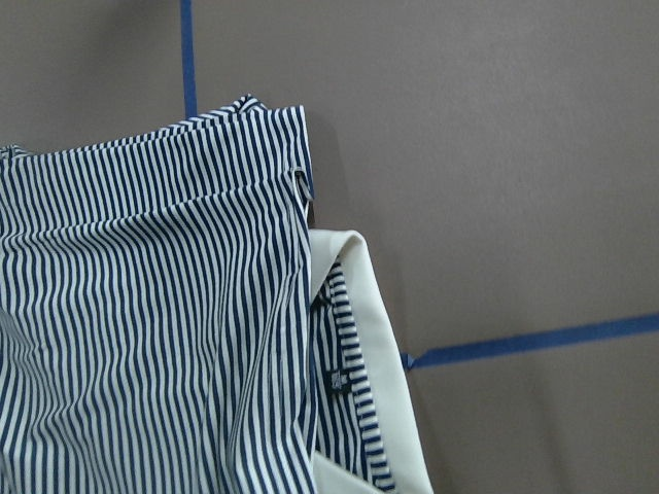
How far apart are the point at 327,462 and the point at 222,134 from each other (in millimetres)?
224

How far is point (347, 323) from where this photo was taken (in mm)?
284

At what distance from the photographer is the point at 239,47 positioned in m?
0.375

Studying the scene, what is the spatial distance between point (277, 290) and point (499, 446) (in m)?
0.153

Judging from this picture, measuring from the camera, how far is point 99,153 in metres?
0.351

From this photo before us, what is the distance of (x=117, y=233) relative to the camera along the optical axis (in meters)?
0.330

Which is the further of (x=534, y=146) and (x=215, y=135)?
(x=215, y=135)

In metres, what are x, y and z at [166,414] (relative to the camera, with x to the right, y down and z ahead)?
(-0.102, 0.105, 0.296)

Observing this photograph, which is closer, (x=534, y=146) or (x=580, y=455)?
(x=580, y=455)

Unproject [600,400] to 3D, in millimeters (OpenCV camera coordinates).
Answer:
(146, 84, 256)

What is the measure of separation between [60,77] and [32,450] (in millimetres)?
297

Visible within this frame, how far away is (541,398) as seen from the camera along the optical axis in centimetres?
26.3

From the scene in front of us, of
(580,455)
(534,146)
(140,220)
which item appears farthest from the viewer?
(140,220)

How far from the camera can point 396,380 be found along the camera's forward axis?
275 mm

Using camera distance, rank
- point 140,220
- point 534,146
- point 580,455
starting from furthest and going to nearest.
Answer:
point 140,220 → point 534,146 → point 580,455

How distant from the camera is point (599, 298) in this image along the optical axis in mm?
270

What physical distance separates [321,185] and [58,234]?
0.628 ft

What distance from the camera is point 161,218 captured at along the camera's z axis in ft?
1.063

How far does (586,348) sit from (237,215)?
22.5cm

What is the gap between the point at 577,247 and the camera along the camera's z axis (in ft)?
0.921

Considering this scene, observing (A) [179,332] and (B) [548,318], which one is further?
(A) [179,332]

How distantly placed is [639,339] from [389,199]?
0.537 feet

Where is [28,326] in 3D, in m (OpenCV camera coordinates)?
(-0.206, 0.055, 0.324)
